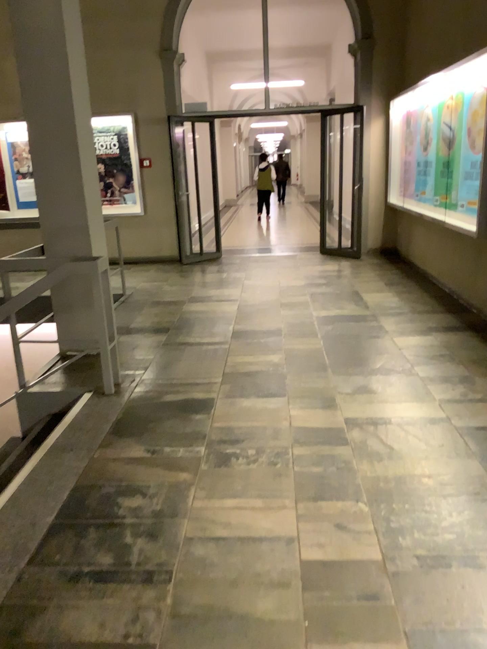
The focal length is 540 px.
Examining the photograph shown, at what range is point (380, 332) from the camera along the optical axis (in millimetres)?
4543

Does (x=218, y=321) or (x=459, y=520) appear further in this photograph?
(x=218, y=321)

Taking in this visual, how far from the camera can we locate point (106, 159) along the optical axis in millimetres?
4422

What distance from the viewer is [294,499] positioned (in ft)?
7.66

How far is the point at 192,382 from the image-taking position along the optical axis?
3.68m

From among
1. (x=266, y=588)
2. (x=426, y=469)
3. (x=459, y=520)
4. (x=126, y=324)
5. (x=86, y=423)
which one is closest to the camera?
(x=266, y=588)

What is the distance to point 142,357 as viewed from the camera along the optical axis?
4.14m

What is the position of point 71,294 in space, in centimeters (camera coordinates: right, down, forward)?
(-122, -17, 383)

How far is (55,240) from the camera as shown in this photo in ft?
13.4

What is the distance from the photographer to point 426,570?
190 centimetres

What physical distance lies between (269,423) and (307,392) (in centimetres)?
49

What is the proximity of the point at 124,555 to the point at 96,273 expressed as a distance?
1961mm

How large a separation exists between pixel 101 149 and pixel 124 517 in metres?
3.09

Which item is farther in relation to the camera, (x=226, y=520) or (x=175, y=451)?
(x=175, y=451)

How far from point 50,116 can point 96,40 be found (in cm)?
95

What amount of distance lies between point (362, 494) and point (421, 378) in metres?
1.47

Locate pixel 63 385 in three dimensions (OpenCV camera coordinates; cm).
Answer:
(-121, 46, 361)

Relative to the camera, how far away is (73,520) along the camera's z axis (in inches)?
89.6

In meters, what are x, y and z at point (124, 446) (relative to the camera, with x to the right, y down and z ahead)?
(-0.63, 0.69, 2.87)

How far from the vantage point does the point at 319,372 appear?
377 cm

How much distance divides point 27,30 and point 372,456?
358cm

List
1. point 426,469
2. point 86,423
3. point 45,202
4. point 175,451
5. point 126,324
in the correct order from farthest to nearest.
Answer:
point 126,324
point 45,202
point 86,423
point 175,451
point 426,469

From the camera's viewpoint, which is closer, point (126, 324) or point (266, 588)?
point (266, 588)
